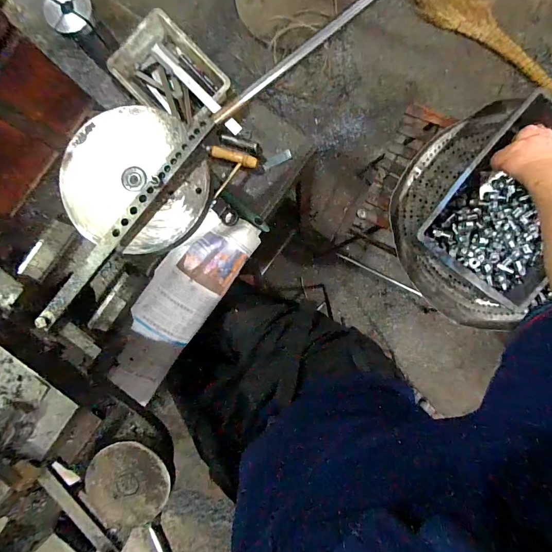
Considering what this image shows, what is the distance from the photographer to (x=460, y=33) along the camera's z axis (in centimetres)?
126.0

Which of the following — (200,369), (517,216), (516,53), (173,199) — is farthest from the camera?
(516,53)

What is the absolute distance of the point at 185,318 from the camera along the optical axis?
54.6 cm

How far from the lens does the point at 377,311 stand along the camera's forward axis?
4.106 feet

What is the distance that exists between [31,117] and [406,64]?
1.304 metres

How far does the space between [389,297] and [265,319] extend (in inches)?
32.19

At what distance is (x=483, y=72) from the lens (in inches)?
49.94

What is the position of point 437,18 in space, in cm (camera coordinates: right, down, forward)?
(62.2, -98.6, 127.0)

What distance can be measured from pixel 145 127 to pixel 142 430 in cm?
41.9

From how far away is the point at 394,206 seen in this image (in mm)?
599

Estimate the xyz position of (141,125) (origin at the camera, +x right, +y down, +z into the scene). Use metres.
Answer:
(-0.193, -0.216, 0.487)

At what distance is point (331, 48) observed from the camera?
128.8cm

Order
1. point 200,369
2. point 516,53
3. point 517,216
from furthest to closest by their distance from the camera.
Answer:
1. point 516,53
2. point 200,369
3. point 517,216

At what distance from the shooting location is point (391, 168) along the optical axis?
623mm

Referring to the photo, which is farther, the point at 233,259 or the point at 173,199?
the point at 233,259

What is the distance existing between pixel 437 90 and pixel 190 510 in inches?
74.79

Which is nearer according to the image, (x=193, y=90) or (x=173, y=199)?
(x=173, y=199)

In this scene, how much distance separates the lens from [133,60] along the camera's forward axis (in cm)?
56.4

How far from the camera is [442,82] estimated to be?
1282mm

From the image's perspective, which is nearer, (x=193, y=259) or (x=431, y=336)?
(x=193, y=259)

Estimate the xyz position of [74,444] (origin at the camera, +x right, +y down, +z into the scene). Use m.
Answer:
(-0.251, 0.211, 0.419)

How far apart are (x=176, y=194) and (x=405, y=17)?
4.515ft

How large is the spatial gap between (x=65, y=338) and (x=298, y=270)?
921mm
